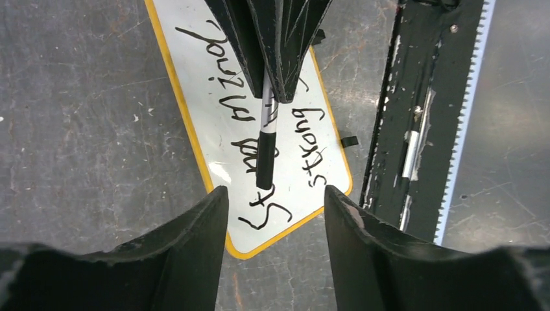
**Question:** Give the depth of pixel x=277, y=283 relative to the camera. Answer in centimetres.
**Answer:** 42.7 centimeters

**Question:** Pixel x=388, y=139 and pixel x=320, y=175: which one is nearer to the camera?
**Answer:** pixel x=320, y=175

**Question:** Looking at this photo, what's the depth of pixel x=381, y=184? Answer in centimetres.
**Answer:** 41.8 centimeters

**Question:** What's the distance between pixel x=512, y=144 and pixel x=388, y=139? Answer in centimetres.
**Answer:** 18.5 centimeters

**Question:** Tell me the distance from the camera to pixel x=512, y=225. Answer in centimetres.
**Answer:** 41.7 centimeters

**Question:** What's the camera's distance to pixel x=512, y=144? Answer in centimetres.
**Answer:** 41.1 centimeters

**Question:** Say the depth of pixel x=486, y=153. Answer in centimetres.
**Answer:** 41.2 centimeters

**Question:** Estimate the real-world distance between pixel x=277, y=283 and pixel x=486, y=153. Answer in centimetres.
**Answer:** 36.7 centimeters

